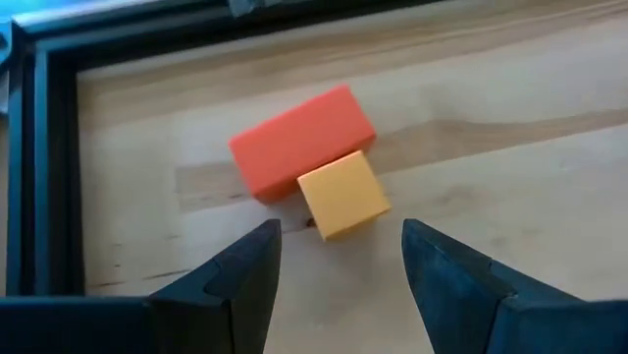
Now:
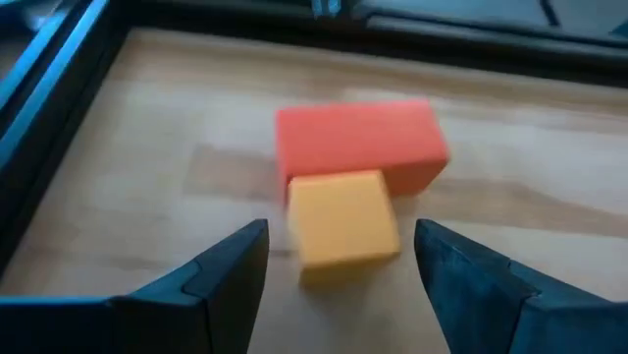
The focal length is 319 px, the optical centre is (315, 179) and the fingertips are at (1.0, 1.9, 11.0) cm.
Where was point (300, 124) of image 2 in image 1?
[250, 145]
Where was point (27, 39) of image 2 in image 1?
[6, 124]
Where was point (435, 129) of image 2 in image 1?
[358, 109]
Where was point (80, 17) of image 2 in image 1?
[33, 89]
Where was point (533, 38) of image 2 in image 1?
out of view
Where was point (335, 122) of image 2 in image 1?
[276, 134]
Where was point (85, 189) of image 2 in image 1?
[109, 230]
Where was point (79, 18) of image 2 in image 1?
[33, 90]
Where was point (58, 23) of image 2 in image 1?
[19, 101]
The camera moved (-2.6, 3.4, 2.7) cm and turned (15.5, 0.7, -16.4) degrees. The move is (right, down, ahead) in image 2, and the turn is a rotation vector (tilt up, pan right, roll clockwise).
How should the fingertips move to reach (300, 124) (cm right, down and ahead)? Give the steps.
Same point in image 1: (250, 145)
Lens distortion: small
With the camera's turn undone = (250, 145) rotated by (-15.5, -0.7, 16.4) degrees = (246, 213)
Disparity in y = 213 - 124 = 89 px
Pixels from centre = 213 - 179 = 34 px
Depth = (focal length * move down - pixels from centre * move ahead) / disparity = (319 * 3.4 - 34 * 2.7) / 89 = (1084.6 - 91.8) / 89 = 992.8 / 89 = 11.2 cm
Right of the camera = (x - centre x) * depth / focal length = (300 - 315) * 11.2 / 319 = -0.5 cm
Down from the camera = (y - centre y) * depth / focal length = (124 - 179) * 11.2 / 319 = -1.9 cm
Offset = (right, down, depth) - fingertips = (-0.5, -1.9, 11.2) - (1.0, 1.9, 11.0) = (-1.5, -3.8, 0.2) cm
Between the fingers? no
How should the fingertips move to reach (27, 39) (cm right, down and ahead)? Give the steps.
Same point in image 1: (6, 124)
Lens distortion: small
With the camera's turn undone = (6, 124) rotated by (-15.5, -0.7, 16.4) degrees = (28, 127)
Disparity in y = 127 - 39 = 88 px
Pixels from centre = 127 - 179 = -52 px
Depth = (focal length * move down - pixels from centre * move ahead) / disparity = (319 * 3.4 - (-52) * 2.7) / 88 = (1084.6 - (-140.4)) / 88 = 1225 / 88 = 13.9 cm
Right of the camera ≈ -12.7 cm
Down from the camera ≈ -6.2 cm
Offset = (right, down, depth) - fingertips = (-12.7, -6.2, 13.9) - (1.0, 1.9, 11.0) = (-13.7, -8.1, 2.9) cm
Between the fingers? no
